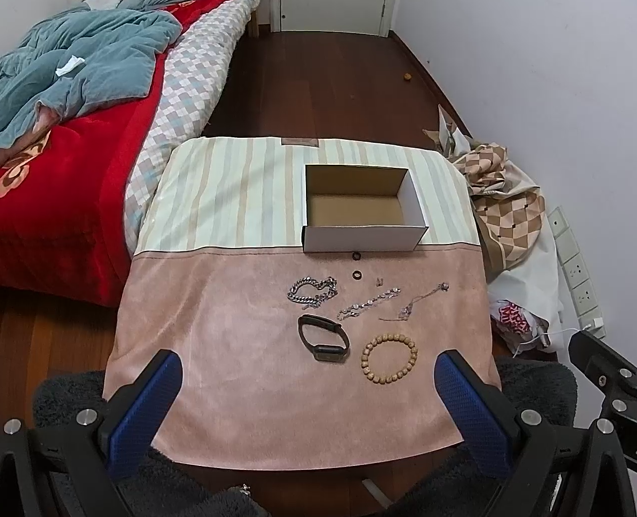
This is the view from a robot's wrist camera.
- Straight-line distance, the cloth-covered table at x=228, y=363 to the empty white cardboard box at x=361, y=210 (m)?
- About 0.322 meters.
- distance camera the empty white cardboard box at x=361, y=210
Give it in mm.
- The camera is 516 millimeters from the empty white cardboard box at x=361, y=210.
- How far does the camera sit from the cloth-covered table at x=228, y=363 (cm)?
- The depth is 37.9 centimeters.
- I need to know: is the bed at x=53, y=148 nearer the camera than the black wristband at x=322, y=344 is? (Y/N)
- N
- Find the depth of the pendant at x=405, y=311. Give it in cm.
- 43.5 centimeters from the camera.
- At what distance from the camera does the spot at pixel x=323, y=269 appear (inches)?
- It's 18.1 inches away.
